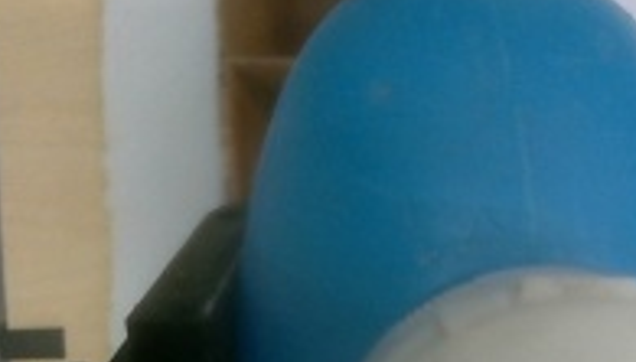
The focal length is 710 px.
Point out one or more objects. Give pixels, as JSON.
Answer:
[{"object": "bottle", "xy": [481, 207]}]

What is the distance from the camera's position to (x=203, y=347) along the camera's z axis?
0.248 feet

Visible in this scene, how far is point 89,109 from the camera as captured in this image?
48.7 centimetres

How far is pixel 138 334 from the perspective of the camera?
2.99 inches

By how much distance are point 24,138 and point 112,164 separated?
70mm

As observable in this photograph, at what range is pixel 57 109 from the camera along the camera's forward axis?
492 millimetres

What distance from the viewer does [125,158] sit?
46.9cm

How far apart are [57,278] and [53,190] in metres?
0.06

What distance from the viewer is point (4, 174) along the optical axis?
0.50 m

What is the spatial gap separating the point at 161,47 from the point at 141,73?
21mm

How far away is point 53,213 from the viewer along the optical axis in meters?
0.49

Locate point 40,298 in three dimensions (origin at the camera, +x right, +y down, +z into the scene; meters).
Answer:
(-0.183, 0.079, 0.494)

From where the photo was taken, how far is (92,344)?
487mm

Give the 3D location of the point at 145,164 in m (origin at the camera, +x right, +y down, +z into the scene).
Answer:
(-0.107, -0.010, 0.467)
